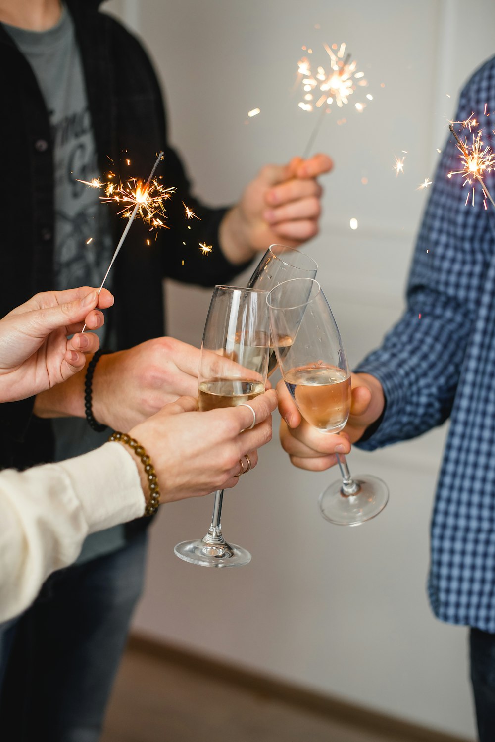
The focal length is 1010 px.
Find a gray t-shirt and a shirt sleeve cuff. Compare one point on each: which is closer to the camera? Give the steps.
Gray t-shirt: pixel (74, 211), depth ≈ 95.8 cm
Shirt sleeve cuff: pixel (106, 486), depth ≈ 77.6 cm
Compare the depths: 77.6 < 95.8
Closer: shirt sleeve cuff
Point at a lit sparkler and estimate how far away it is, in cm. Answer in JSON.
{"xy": [141, 208], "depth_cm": 87.6}
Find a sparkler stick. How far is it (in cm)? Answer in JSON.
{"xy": [129, 225], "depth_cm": 80.7}
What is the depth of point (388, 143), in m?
1.011
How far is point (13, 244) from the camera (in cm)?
94.9
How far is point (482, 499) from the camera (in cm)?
106.2
